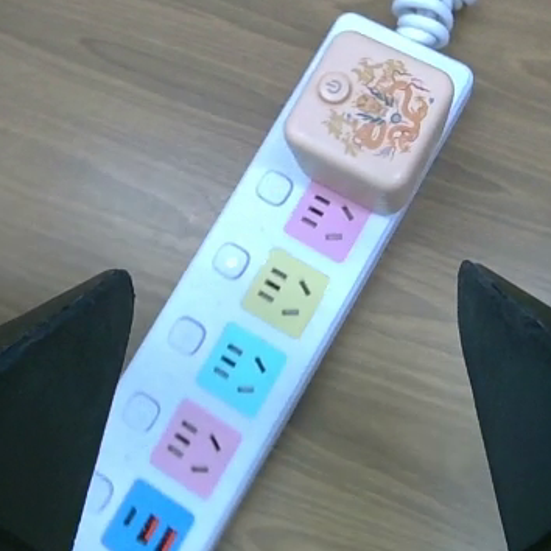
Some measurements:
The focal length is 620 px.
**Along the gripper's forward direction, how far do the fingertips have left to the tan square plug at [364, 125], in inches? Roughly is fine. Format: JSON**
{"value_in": 4}

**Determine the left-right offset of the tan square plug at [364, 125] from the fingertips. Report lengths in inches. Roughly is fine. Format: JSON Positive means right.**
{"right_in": 1}

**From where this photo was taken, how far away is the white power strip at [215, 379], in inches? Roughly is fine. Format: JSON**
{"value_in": 12}

